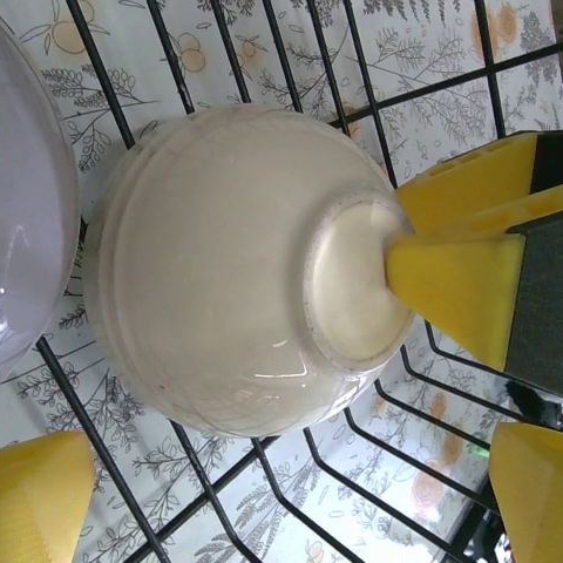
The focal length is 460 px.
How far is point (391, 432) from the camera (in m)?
0.28
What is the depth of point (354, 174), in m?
0.12
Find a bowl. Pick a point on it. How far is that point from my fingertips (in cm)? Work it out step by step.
Where the fingertips would meet: at (288, 449), depth ≈ 9.4 cm
Bowl: at (245, 311), depth ≈ 11.1 cm
Ahead = object depth - fingertip depth = 11.1 - 9.4 = 1.7 cm
Right of the fingertips ≈ -1.0 cm
Down from the fingertips ≈ -2.7 cm
Total distance = sqrt(ahead^2 + right^2 + down^2) = sqrt(1.7^2 + (-1.0)^2 + (-2.7)^2) = 3.3 cm
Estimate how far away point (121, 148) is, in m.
0.17
